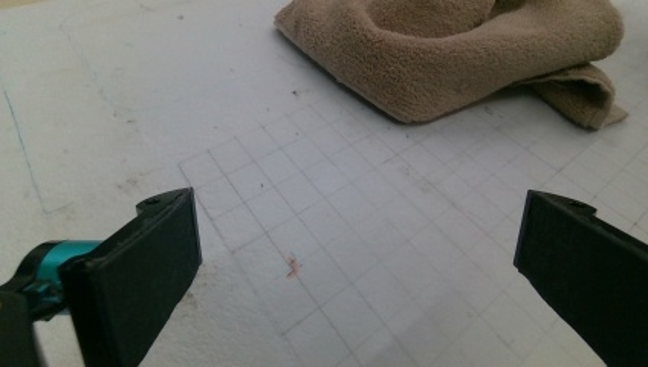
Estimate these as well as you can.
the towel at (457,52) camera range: 8.5 in
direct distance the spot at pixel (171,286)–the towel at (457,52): 8.4 in
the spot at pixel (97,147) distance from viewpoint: 8.1 in
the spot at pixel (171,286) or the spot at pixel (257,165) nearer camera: the spot at pixel (171,286)
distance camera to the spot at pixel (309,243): 6.8 in
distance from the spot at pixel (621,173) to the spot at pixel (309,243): 8.5 in
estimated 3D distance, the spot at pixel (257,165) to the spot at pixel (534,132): 7.8 in
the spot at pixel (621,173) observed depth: 8.7 in
